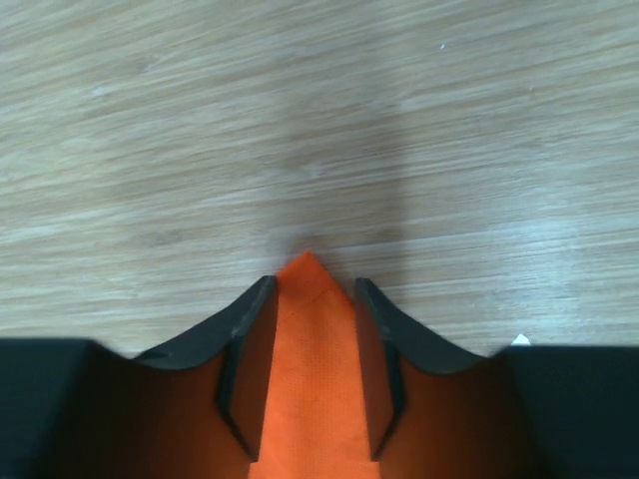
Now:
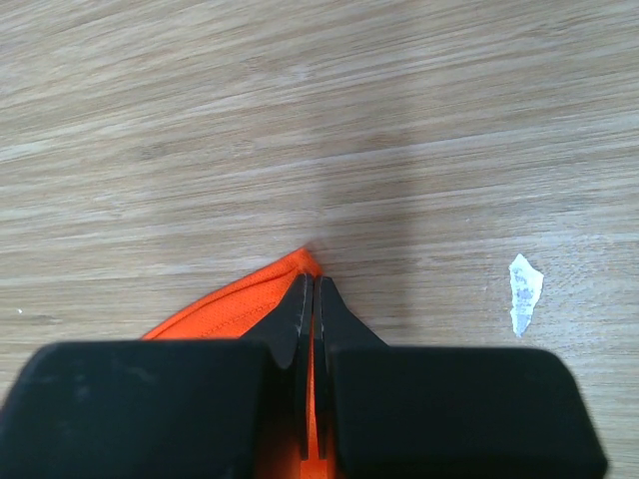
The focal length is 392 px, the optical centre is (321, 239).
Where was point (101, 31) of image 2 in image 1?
[111, 125]
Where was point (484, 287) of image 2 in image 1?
hidden
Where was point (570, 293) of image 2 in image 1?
hidden
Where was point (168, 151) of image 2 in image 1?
[183, 237]
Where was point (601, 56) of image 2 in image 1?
[589, 167]
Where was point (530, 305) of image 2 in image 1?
hidden
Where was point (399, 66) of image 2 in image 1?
[407, 168]
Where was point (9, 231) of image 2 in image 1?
[22, 307]
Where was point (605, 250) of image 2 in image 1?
[596, 331]
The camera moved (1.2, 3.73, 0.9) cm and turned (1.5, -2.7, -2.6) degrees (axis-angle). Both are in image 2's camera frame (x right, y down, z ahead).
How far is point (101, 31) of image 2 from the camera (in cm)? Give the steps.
Same point in image 1: (111, 125)
Lens distortion: small
Corrected for the turn = (111, 125) rotated by (-1.5, 2.7, 2.6) degrees = (141, 130)
Disparity in y = 130 - 31 = 99 px
Pixels from centre = 130 - 239 = -109 px
Depth = (focal length * move down - pixels from centre * move ahead) / disparity = (392 * 3.73 - (-109) * 0.9) / 99 = (1462.16 - (-98.1)) / 99 = 1560.26 / 99 = 15.8 cm
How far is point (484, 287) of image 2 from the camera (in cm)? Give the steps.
Same point in image 1: hidden, so can't triangulate
Estimated depth: about 13.6 cm
